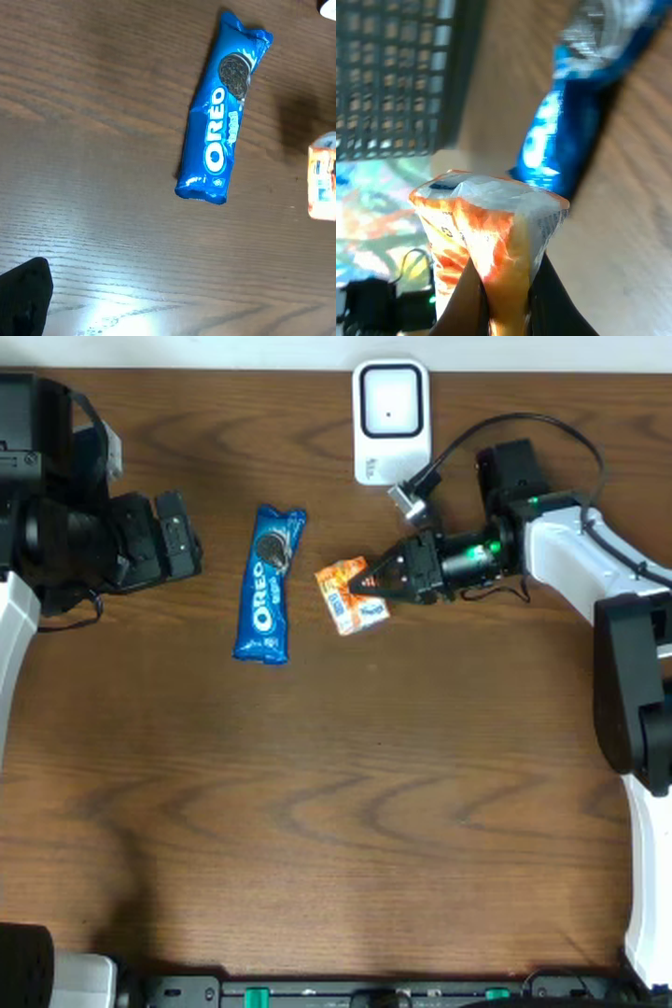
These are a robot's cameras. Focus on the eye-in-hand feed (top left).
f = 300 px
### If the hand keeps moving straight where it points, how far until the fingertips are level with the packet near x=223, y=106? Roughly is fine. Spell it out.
Twenty-three centimetres

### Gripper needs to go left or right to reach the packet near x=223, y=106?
Right

